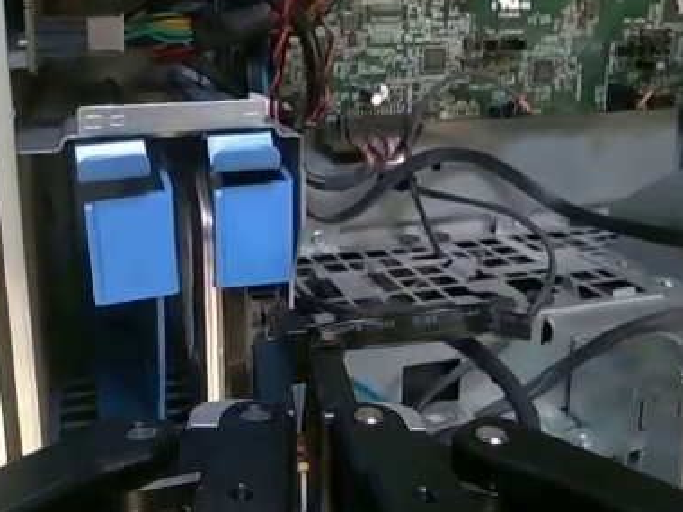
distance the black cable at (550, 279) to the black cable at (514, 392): 0.051 m
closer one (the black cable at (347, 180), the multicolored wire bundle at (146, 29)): The multicolored wire bundle
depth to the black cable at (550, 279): 0.269 m
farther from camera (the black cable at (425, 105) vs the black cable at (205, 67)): The black cable at (425, 105)
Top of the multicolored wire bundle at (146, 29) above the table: 0.107 m
